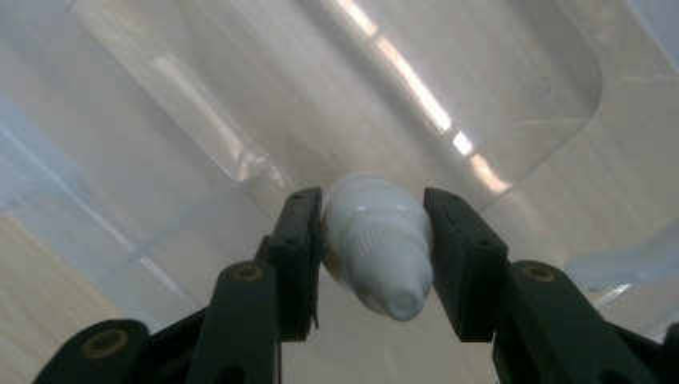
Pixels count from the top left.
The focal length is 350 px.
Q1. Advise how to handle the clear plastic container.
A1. Gently, to avoid cracking it.

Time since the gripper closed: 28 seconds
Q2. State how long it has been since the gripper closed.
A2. It has been 28 seconds since the gripper closed.

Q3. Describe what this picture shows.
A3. A black two-fingered gripper holds a small white object with a ridged, tapered end above a clear plastic container on a light wood-look surface.

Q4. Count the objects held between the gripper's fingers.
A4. Just one.

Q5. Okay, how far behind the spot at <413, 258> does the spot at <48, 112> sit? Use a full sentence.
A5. The depth of the spot at <48, 112> exceeds that of the spot at <413, 258> by 10.3 cm.

